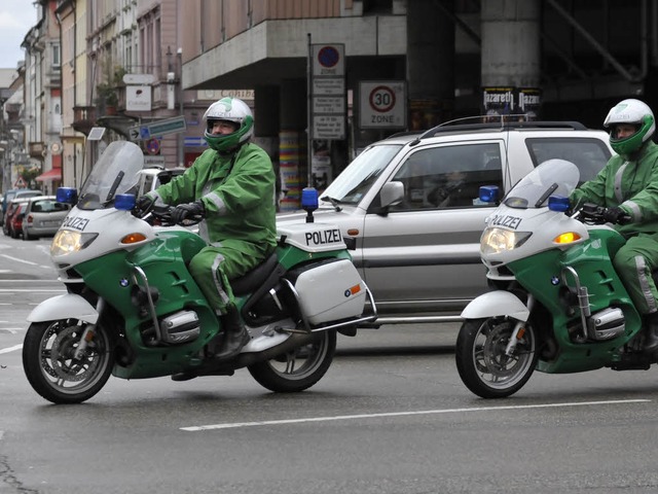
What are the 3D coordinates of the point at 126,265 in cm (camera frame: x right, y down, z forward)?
(-120, 11, 977)

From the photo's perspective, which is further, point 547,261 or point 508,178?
point 508,178

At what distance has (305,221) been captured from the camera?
12852mm

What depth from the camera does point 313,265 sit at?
10555 mm

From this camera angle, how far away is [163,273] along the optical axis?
389 inches

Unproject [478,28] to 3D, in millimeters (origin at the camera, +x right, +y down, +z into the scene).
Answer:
(3126, -4566, 34500)

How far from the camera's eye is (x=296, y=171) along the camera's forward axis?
44.5m

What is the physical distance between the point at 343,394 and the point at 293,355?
0.41 m

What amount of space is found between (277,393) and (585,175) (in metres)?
4.36

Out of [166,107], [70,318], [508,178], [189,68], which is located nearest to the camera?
[70,318]

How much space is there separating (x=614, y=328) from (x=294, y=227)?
2.13m

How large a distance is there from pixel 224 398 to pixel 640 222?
2843mm

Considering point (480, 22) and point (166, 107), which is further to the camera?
point (166, 107)

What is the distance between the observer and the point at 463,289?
1363 centimetres

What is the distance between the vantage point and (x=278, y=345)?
33.7ft

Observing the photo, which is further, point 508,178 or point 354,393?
point 508,178

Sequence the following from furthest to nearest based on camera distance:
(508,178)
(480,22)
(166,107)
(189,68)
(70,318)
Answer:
(166,107) → (189,68) → (480,22) → (508,178) → (70,318)

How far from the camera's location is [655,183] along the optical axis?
10.2 meters

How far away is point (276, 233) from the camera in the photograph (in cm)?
1048

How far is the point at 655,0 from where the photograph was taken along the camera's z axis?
99.7 ft

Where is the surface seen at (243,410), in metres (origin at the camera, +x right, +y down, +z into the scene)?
(-0.50, 0.96, 9.69)

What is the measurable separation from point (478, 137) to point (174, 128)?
2759 centimetres

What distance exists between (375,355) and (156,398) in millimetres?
3672
